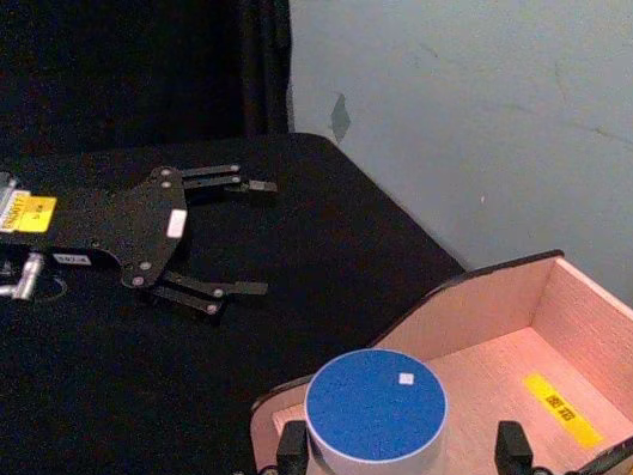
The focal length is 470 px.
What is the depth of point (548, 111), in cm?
36.2
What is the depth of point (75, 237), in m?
0.259
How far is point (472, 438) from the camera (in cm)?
23.4
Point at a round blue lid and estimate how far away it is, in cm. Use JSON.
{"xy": [376, 403], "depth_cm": 15.3}
